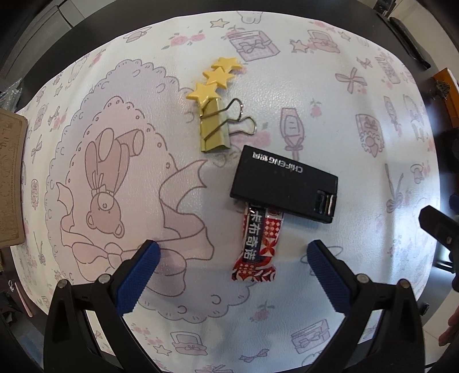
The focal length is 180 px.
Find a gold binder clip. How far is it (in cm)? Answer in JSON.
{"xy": [215, 132], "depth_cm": 10.1}
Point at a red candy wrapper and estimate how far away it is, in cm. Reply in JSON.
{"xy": [262, 222], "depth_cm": 10.4}
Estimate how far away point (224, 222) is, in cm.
11.2
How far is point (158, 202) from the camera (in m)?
0.112
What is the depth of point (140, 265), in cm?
8.2
